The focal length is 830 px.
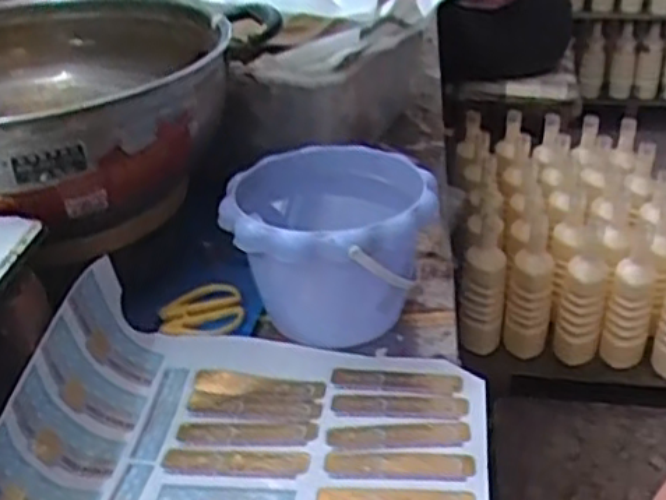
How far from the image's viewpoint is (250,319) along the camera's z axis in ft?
2.175

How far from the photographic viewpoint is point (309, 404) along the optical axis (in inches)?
22.46

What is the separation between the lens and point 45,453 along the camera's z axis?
51.3cm

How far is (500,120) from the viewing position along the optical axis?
6.446 feet

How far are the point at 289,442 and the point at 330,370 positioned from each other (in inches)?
2.73

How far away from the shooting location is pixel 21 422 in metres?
0.501

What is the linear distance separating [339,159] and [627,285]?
907 millimetres

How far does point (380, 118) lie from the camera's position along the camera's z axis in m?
0.894

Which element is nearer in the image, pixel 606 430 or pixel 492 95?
pixel 606 430

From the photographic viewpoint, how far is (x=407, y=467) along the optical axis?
51.2 centimetres

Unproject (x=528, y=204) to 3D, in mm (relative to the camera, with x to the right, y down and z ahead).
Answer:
(366, -85, 1540)

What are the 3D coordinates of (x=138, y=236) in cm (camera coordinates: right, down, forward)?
(-14.4, -1.0, 62.0)

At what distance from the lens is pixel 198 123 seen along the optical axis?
0.614 metres

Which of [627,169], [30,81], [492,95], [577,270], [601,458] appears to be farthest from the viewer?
[492,95]

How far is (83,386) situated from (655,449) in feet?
3.299

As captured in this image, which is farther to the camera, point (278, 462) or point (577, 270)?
point (577, 270)

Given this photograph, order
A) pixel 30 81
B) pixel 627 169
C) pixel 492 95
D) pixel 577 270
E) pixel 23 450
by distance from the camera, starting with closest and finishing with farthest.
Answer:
pixel 23 450
pixel 30 81
pixel 577 270
pixel 627 169
pixel 492 95

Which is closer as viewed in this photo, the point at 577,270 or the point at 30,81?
the point at 30,81

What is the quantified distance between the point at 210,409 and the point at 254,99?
1.041 feet

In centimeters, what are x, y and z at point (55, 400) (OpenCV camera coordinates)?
(-17.5, 9.5, 53.1)

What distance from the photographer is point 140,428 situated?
55.9 centimetres

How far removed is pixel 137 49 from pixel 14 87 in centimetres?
11.0

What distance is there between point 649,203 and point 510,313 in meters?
0.431
